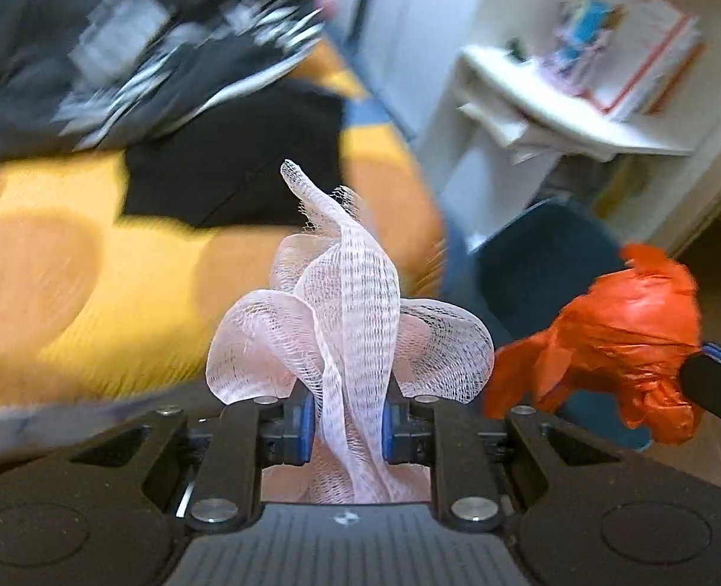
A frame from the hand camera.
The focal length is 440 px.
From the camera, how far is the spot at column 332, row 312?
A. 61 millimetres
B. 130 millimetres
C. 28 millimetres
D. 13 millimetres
B.
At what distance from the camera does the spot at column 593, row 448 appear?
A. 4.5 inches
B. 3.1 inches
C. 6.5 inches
B.
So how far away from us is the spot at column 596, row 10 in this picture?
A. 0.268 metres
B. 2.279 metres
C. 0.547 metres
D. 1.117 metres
C.
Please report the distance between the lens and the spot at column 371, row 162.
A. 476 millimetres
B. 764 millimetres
A.
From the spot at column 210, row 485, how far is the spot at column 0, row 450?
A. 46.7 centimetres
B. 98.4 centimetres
A.
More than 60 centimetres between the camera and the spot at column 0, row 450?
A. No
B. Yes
A.
